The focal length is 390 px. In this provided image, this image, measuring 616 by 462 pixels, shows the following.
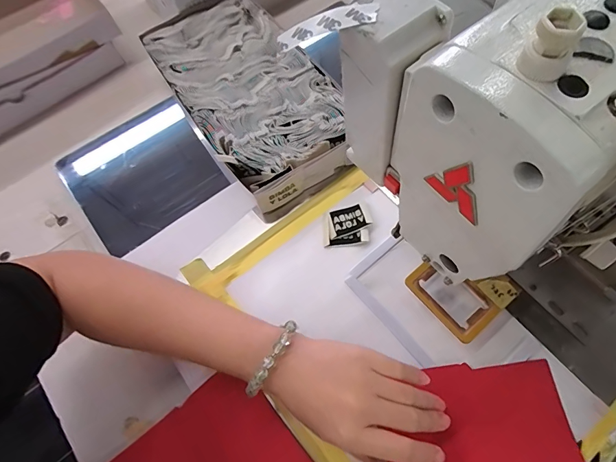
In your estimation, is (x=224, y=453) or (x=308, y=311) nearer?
(x=224, y=453)

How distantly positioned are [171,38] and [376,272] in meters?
0.417

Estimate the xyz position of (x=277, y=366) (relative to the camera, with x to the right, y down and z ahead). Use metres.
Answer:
(-0.022, 0.104, 0.305)

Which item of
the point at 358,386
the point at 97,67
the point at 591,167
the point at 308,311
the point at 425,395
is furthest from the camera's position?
the point at 97,67

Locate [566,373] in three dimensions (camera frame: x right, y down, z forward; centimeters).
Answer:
(23.5, 12.9, 33.3)

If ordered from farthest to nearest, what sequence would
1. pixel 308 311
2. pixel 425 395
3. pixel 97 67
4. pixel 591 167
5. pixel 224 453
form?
pixel 97 67, pixel 308 311, pixel 224 453, pixel 425 395, pixel 591 167

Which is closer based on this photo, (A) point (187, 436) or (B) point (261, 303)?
(A) point (187, 436)

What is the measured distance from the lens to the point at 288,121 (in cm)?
45.1

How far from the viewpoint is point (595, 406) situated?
0.318m

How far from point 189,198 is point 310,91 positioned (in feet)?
0.622

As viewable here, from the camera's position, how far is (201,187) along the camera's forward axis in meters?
0.466

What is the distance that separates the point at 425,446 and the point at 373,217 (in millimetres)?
222

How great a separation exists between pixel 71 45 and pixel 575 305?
0.650m

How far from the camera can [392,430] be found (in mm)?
272

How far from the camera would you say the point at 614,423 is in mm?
303

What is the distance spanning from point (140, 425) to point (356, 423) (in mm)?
223

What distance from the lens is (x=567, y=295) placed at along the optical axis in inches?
12.93

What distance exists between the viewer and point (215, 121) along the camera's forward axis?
462 millimetres

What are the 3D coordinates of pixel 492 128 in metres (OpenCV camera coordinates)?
(0.080, -0.044, 0.160)

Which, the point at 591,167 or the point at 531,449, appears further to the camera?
the point at 531,449

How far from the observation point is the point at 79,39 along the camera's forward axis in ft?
1.747

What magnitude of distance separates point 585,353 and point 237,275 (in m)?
0.343

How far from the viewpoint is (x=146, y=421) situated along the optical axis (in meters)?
0.381
